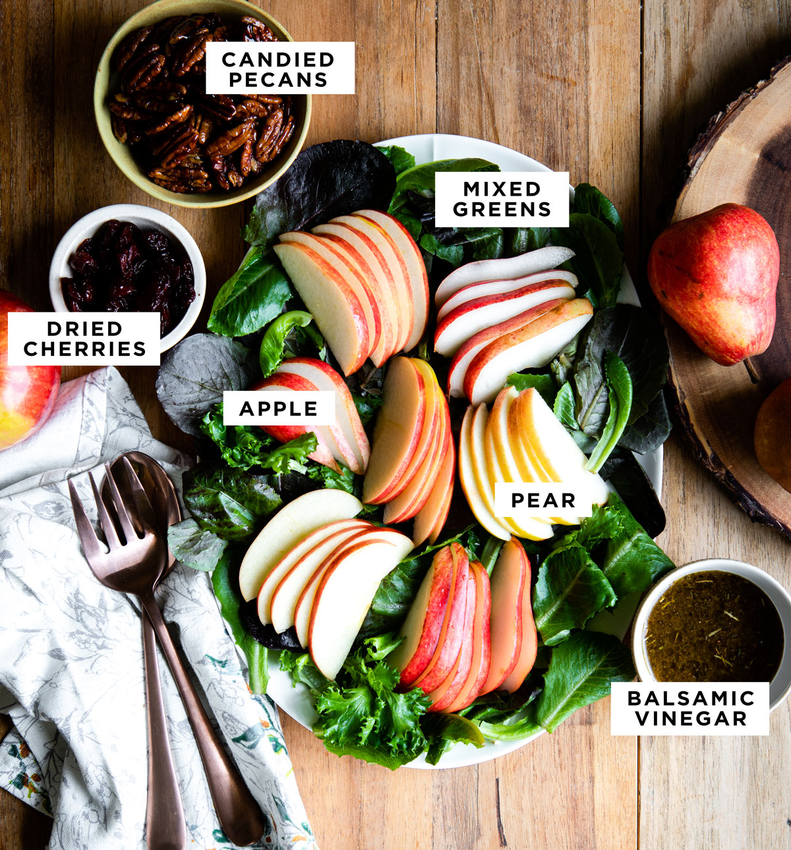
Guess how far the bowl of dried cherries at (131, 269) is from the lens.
22.8 inches.
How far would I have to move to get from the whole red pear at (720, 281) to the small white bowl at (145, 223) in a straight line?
12.7 inches.
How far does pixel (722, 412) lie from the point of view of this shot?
24.0 inches.
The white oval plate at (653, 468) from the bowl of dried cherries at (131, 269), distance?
12.6 inches.
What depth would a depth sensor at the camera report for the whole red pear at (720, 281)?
22.6 inches.
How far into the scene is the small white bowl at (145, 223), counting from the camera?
23.1 inches.
